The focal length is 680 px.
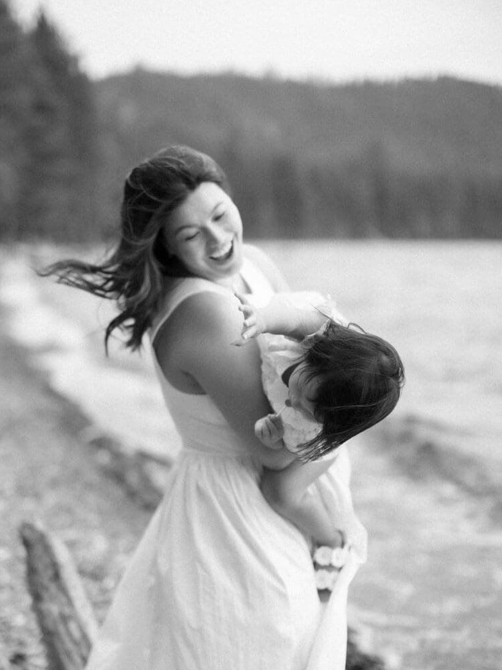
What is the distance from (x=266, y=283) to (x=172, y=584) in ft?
3.10

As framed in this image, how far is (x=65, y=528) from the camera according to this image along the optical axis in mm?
4815

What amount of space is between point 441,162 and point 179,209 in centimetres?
3340

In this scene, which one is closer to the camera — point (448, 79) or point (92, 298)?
point (448, 79)

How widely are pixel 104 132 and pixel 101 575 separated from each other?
3800cm

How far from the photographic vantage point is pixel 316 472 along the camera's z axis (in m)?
1.89

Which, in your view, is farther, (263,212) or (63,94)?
(263,212)

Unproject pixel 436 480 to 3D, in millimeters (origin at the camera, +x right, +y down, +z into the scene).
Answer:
(1995, 1558, 7278)

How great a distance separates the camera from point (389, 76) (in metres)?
22.3

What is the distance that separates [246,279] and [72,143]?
3583cm

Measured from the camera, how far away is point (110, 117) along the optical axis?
42590 mm

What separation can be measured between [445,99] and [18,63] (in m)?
14.3

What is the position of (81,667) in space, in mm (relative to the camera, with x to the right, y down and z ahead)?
(-657, 1287, 2624)

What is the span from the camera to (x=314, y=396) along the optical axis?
1608mm

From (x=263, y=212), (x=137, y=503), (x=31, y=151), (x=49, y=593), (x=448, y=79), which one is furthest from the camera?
(x=263, y=212)

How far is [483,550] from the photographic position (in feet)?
17.9

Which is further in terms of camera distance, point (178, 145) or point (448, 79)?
point (448, 79)

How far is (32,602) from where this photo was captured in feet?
9.64

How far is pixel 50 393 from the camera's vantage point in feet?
28.9

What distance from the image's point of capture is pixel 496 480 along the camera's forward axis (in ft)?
23.4

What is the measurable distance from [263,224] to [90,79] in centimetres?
2323

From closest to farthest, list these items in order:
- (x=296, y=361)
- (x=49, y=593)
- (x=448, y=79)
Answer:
(x=296, y=361), (x=49, y=593), (x=448, y=79)

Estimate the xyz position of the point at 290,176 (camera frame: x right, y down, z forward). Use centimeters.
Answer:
(340, -1352, 5818)
